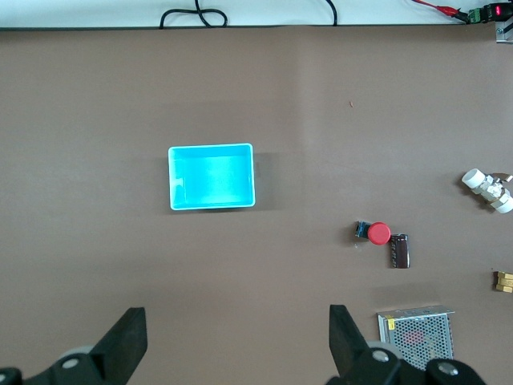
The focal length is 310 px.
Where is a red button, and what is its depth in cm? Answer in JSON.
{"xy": [378, 233], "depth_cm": 51.8}
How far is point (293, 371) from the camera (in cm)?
58.5
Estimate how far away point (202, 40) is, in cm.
60.3
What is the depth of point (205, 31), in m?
0.604
